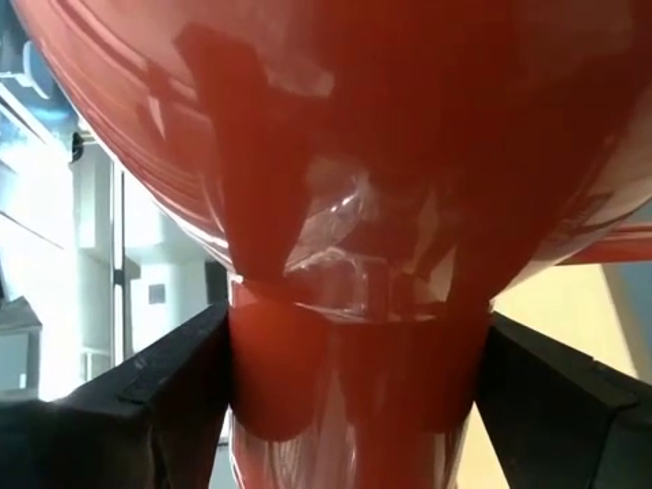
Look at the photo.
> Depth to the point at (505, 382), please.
around 8.7cm
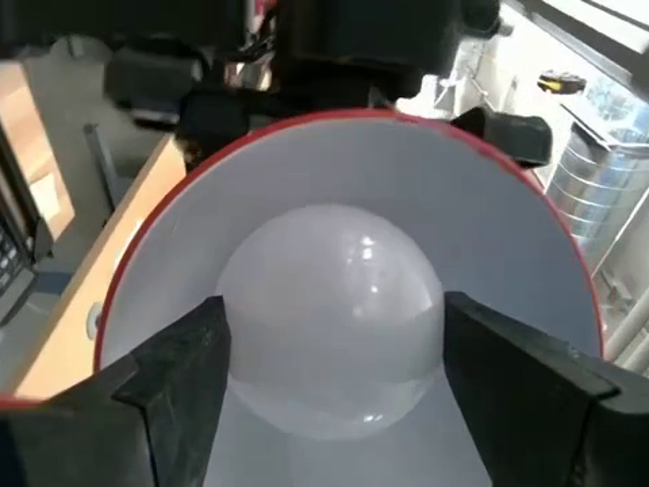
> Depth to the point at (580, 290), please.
around 11.3cm
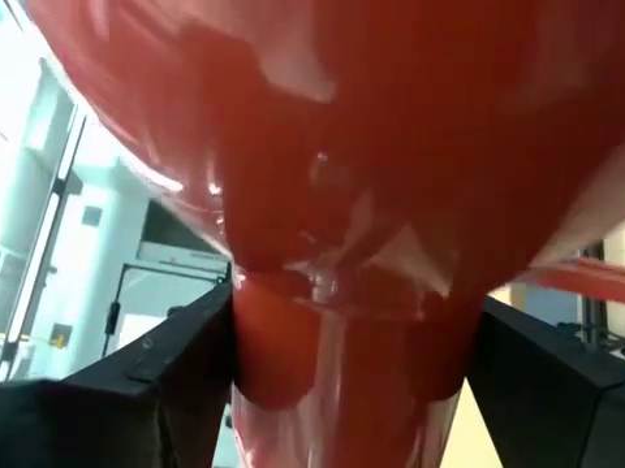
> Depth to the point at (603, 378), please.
around 6.3cm
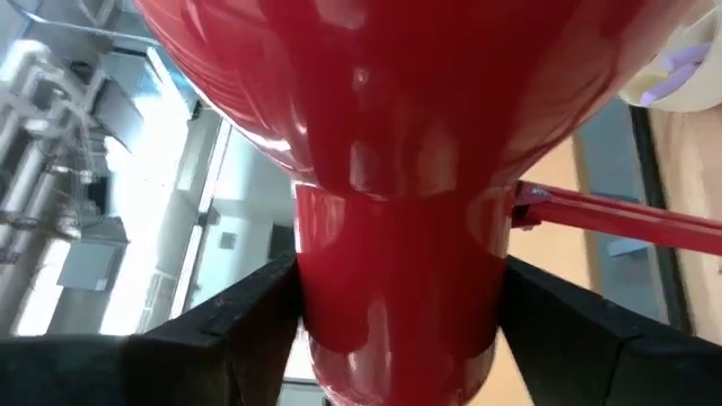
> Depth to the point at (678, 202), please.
around 55.7cm
